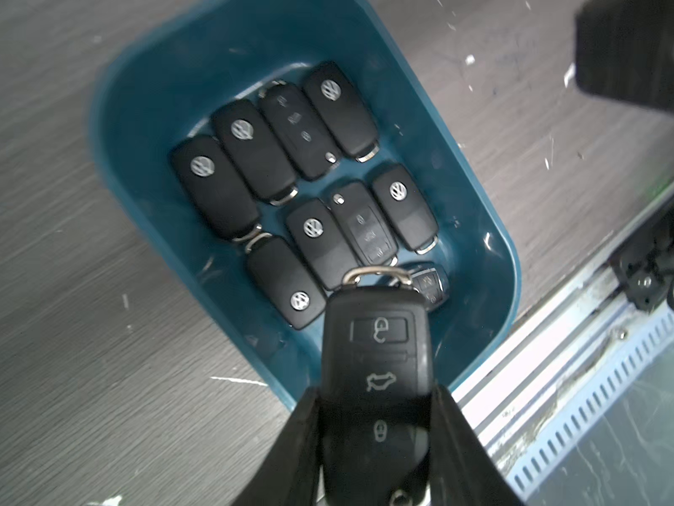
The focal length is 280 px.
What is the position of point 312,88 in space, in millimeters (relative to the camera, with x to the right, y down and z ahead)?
(-16, -111, 204)

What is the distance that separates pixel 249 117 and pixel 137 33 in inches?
3.72

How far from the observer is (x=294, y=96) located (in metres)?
0.20

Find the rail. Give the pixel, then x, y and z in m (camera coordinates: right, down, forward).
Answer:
[563,350], at (0.223, 0.090, 0.255)

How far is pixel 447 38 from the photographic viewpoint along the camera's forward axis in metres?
0.23

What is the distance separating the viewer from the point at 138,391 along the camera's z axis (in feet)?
0.71

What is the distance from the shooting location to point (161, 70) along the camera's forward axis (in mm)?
166

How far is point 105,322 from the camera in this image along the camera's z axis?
21.2 cm

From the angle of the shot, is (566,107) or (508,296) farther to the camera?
(566,107)

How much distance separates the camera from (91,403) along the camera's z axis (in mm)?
213

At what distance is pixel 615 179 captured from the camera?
10.06 inches

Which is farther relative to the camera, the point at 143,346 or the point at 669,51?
the point at 143,346

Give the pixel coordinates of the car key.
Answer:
(378, 364)

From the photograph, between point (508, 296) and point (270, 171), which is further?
point (270, 171)

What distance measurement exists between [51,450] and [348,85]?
30.4cm

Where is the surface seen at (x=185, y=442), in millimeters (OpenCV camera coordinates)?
(-106, 127, 220)

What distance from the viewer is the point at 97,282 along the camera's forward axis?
0.693 feet

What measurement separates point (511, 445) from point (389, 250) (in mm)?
212

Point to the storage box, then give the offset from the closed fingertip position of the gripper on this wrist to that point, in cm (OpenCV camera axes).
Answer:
(169, 70), offset (-10.5, -14.5, 7.3)

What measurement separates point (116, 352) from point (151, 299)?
39 millimetres
